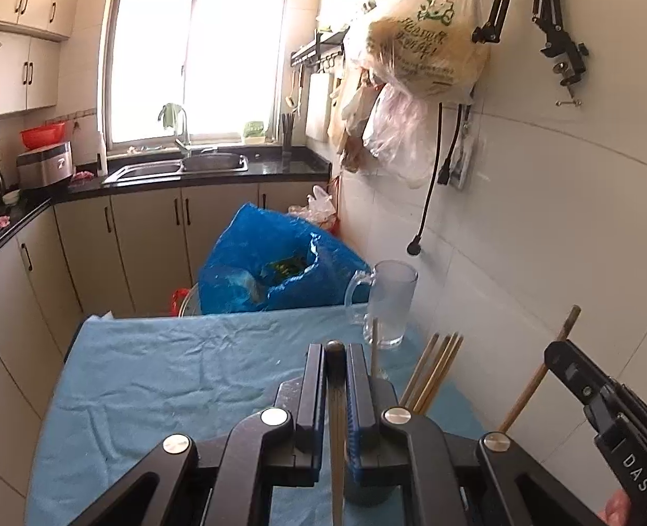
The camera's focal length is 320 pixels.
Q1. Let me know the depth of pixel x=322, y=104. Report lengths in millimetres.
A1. Roughly 1455 mm.

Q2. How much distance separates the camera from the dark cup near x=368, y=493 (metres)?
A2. Roughly 0.295 m.

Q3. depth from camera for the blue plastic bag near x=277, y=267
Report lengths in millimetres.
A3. Roughly 931 mm.

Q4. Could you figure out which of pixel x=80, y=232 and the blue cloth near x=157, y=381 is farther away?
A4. Pixel x=80, y=232.

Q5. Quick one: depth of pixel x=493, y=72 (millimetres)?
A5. Roughly 469 mm.

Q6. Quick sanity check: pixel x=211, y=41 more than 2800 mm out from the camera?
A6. No.

